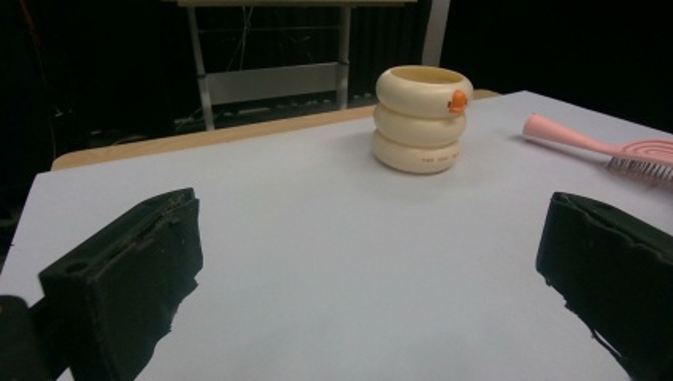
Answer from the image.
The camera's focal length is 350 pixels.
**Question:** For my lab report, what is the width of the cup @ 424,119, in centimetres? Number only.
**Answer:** 9.8

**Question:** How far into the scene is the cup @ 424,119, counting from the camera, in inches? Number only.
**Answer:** 13.8

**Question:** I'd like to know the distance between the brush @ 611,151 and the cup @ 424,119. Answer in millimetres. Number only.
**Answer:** 244

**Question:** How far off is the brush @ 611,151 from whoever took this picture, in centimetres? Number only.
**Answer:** 40.5

